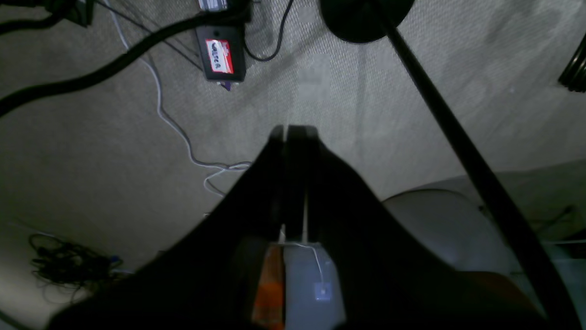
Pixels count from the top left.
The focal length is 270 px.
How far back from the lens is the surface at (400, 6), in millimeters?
roughly 579mm

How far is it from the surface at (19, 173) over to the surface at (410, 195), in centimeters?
roughly 158.5cm

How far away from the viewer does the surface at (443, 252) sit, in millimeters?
roughly 974mm

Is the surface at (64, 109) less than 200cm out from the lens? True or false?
true

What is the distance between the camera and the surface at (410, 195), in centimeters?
roughly 115.8cm

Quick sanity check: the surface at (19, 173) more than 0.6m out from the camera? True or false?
true

